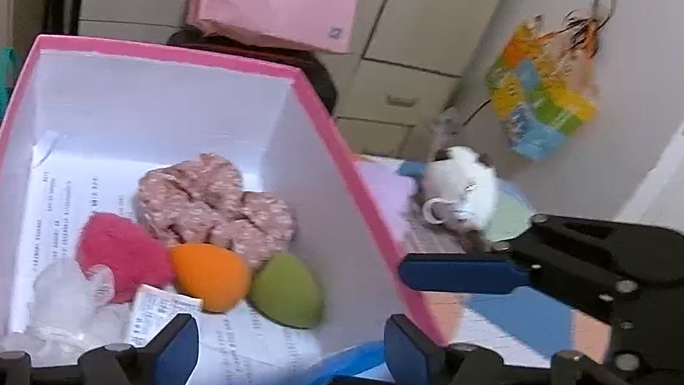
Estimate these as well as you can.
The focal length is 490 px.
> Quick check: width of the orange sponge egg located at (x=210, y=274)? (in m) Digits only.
0.038
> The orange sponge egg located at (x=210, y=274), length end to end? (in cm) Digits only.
5.5
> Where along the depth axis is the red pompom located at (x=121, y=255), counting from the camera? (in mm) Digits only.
278
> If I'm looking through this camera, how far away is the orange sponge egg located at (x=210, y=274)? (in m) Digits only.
0.298
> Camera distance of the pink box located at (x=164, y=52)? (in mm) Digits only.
334
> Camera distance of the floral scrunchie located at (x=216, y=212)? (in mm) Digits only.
339
